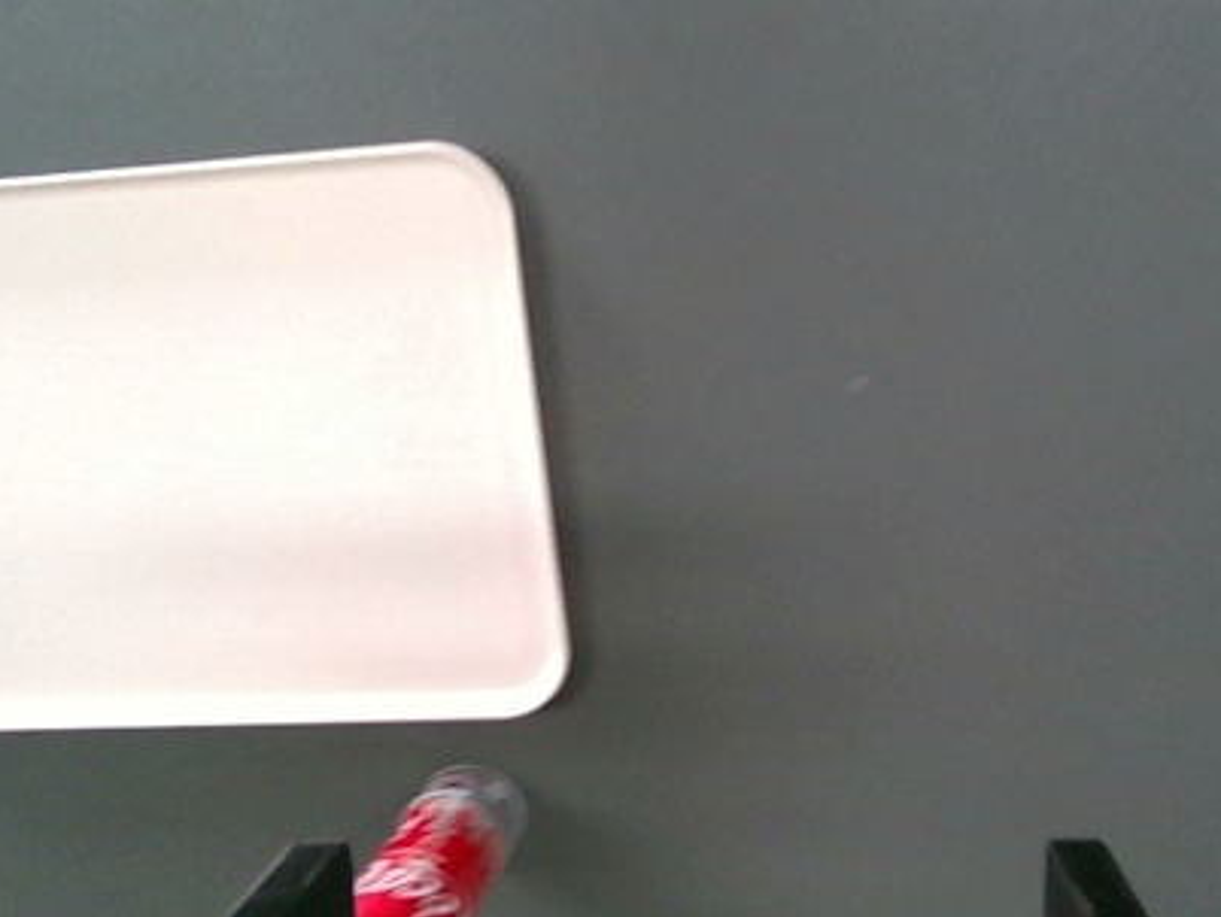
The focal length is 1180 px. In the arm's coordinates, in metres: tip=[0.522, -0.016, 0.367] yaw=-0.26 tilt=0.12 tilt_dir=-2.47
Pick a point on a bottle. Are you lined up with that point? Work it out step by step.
Bottle: pixel (420, 891)
Going straight down, the gripper lands at: (804, 387)
Offset right in the picture ≈ -0.156 m
Offset up in the picture ≈ -0.191 m
Picture right, in the arm's axes = (cos(yaw), sin(yaw)) = (cos(-0.26), sin(-0.26)) = (0.966, -0.257)
Picture up, in the arm's axes = (-sin(yaw), cos(yaw)) = (0.257, 0.966)
Move = offset right × picture right + offset up × picture up = -0.156 × (0.966, -0.257) + (-0.191) × (0.257, 0.966) = (-0.200, -0.144) m
Goal = tip + move = (0.522, -0.016) + (-0.200, -0.144) = (0.322, -0.160) m
Length of the move = √((-0.200)² + (-0.144)²) = 0.246 m
Lined up (within 0.02 m)? 0.246 ≥ 0.02, so no
